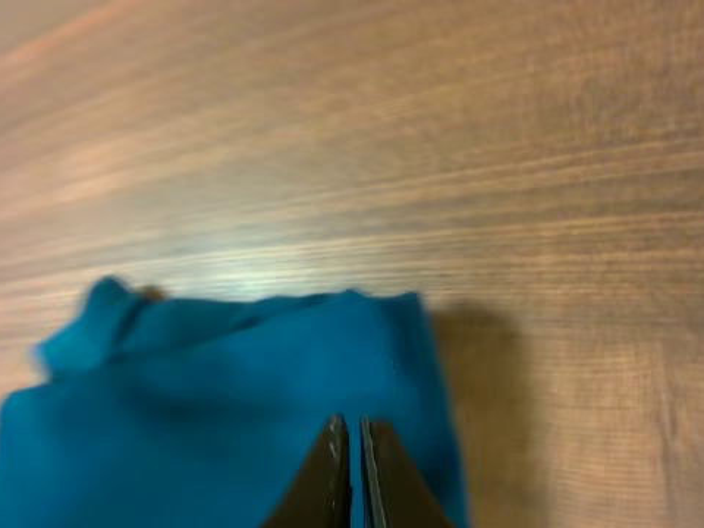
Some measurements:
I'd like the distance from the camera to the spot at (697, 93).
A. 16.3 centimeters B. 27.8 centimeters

A

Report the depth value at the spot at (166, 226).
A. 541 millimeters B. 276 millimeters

B

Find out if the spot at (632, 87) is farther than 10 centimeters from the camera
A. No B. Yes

B

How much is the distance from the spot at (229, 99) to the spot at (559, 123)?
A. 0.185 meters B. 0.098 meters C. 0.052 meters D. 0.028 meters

A

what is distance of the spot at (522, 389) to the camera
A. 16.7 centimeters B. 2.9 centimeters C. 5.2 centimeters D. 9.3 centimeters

A

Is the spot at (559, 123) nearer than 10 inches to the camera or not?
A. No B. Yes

B

